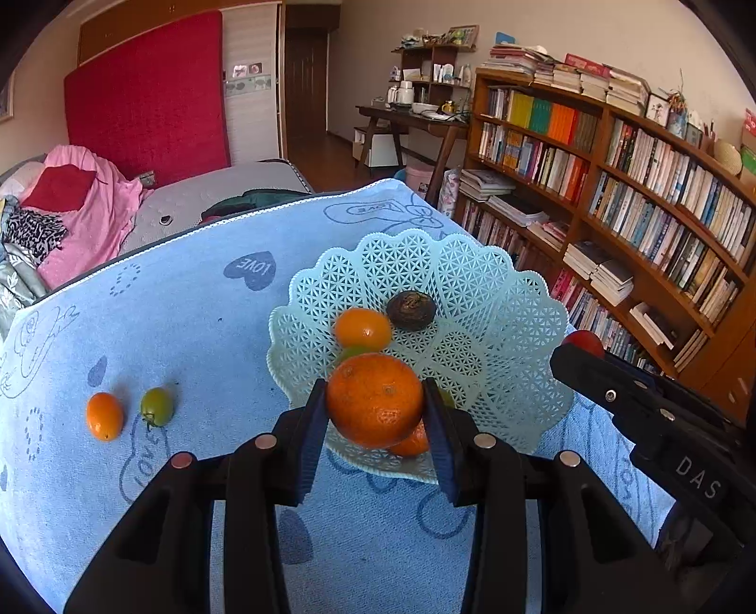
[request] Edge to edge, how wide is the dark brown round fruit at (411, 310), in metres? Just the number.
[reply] 0.042
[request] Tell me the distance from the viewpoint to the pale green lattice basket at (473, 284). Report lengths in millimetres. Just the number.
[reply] 257
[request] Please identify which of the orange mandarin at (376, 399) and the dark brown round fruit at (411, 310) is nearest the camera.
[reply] orange mandarin
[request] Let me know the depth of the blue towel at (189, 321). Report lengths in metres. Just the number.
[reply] 0.247
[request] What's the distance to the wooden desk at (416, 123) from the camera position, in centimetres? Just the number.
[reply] 146.9
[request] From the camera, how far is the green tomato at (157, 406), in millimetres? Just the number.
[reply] 163
